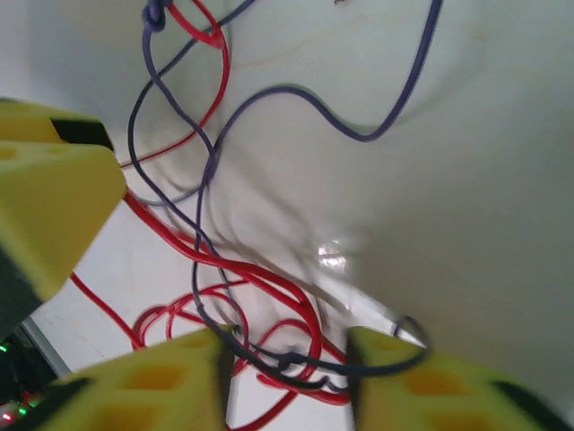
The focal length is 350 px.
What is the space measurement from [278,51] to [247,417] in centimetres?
14.4

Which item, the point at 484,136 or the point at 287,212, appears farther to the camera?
the point at 287,212

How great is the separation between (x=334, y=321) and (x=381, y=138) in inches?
2.32

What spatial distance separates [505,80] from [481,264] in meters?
0.042

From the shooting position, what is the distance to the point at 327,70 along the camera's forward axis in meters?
0.098

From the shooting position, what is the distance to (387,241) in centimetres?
9.7

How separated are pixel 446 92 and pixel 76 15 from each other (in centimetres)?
18.0

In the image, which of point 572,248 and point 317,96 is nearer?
point 572,248

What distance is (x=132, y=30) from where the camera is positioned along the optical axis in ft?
0.483

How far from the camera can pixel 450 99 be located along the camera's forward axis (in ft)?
0.267

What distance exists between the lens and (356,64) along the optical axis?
0.305ft

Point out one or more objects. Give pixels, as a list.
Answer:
- dark cable (296, 361)

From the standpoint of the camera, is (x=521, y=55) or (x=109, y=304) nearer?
(x=521, y=55)

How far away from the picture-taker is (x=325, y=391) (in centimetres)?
11.7

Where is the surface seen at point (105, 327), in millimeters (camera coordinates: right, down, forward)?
(-114, 70, 221)

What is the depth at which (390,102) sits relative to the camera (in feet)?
0.294

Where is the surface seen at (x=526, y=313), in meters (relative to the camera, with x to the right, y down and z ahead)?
(0.056, 0.023, 0.080)

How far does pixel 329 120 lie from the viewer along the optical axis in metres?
0.101
